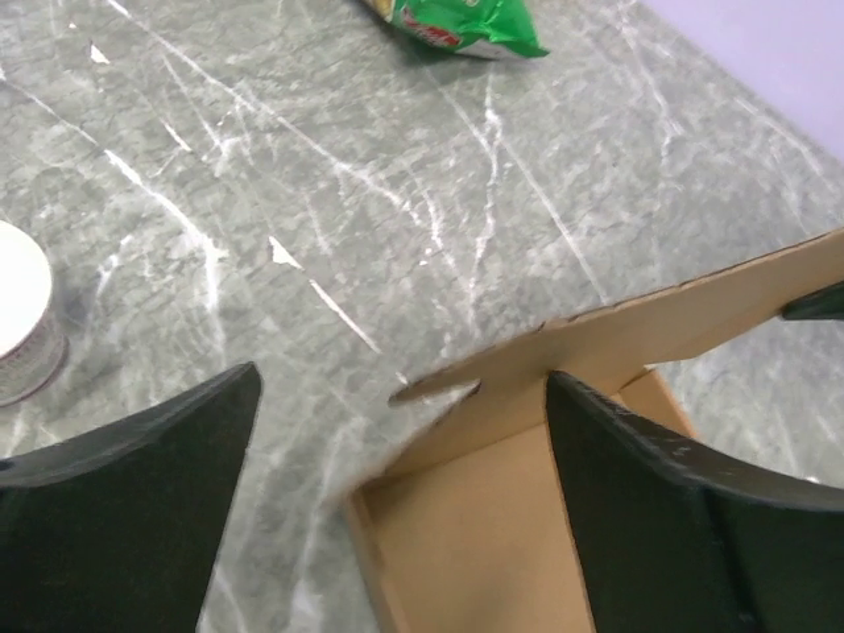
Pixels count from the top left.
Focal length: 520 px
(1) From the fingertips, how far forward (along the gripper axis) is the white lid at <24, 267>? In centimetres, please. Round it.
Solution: 6
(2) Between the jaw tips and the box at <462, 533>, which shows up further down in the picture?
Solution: the box at <462, 533>
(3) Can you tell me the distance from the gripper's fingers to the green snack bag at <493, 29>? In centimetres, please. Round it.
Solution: 39
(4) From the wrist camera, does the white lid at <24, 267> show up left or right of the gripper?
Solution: left
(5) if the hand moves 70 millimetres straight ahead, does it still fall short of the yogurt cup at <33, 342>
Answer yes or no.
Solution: no
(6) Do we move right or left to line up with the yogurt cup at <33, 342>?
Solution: left
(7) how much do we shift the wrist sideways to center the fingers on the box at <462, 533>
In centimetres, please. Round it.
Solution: 3 to the right
